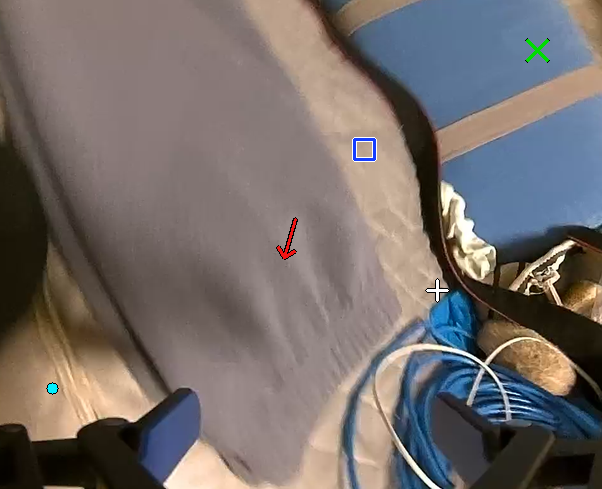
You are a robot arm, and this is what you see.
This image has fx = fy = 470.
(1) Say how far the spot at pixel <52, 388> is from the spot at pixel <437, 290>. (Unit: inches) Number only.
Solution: 17.2
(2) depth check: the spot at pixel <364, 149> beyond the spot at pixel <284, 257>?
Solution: yes
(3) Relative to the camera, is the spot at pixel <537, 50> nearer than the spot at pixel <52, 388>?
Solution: no
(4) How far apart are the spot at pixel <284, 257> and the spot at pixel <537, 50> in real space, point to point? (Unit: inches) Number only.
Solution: 20.6
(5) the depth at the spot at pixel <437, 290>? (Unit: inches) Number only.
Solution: 20.5
